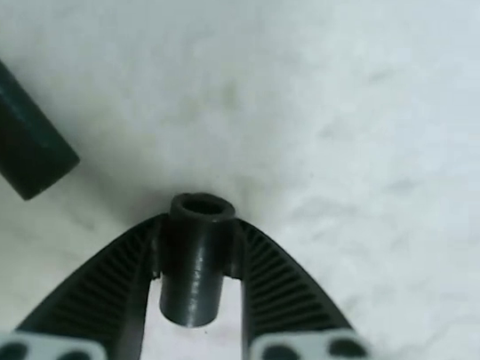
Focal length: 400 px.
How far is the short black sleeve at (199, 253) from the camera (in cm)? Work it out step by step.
Physical span ≈ 4.2 cm
Endpoints: (199, 193), (199, 326)
Span in pixels = 326 − 193 = 133 px
Distance = focal length × physical span ÷ span in pixels = 400 × 4.2 ÷ 133 = 12.6 cm
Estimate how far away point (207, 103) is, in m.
0.122
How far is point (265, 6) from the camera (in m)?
0.114
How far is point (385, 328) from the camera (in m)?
0.153
